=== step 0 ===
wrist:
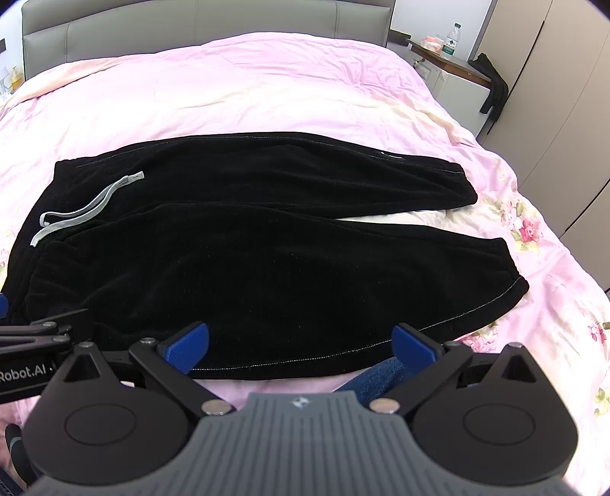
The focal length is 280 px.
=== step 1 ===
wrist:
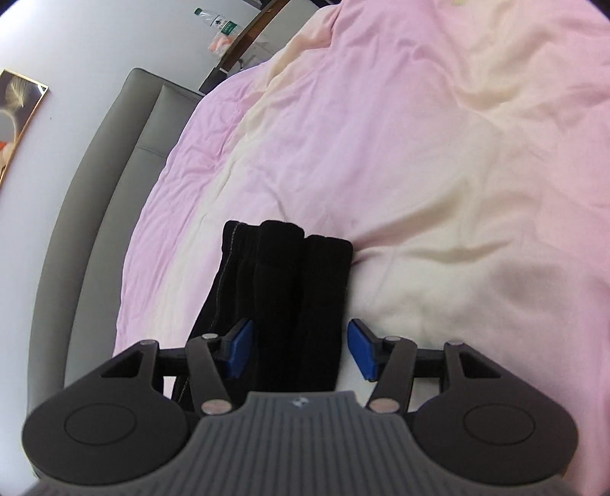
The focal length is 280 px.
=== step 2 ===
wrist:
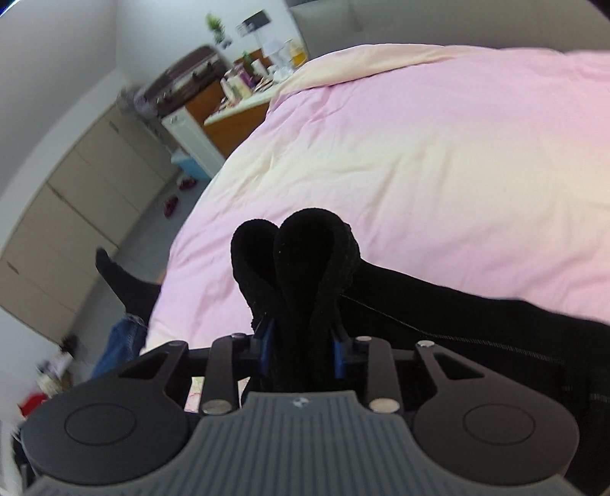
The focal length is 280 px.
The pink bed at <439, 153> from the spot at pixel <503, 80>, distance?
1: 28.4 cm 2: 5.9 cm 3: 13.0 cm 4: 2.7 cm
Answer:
1
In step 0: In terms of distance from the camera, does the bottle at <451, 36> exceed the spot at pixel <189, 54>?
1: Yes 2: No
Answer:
1
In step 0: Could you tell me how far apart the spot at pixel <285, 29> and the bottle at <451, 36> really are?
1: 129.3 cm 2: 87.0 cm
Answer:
2
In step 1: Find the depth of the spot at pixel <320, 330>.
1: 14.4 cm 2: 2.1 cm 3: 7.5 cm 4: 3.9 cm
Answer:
1
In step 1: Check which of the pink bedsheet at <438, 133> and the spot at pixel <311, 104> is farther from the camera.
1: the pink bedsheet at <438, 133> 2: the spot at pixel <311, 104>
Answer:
2
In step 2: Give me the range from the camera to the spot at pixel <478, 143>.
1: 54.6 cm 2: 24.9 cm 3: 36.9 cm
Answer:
3
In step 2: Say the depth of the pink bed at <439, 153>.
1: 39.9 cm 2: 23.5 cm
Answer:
1
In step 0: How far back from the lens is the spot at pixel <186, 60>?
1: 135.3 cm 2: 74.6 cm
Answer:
2
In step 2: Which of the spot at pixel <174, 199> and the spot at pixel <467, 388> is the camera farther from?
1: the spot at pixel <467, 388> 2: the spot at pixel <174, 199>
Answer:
2
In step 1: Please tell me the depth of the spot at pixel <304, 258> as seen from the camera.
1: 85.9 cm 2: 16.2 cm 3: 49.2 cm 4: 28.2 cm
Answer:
2
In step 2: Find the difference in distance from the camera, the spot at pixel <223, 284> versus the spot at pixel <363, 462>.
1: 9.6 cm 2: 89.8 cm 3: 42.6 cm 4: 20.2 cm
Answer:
3
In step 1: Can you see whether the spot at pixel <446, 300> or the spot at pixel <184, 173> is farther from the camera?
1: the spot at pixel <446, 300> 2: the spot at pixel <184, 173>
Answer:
2
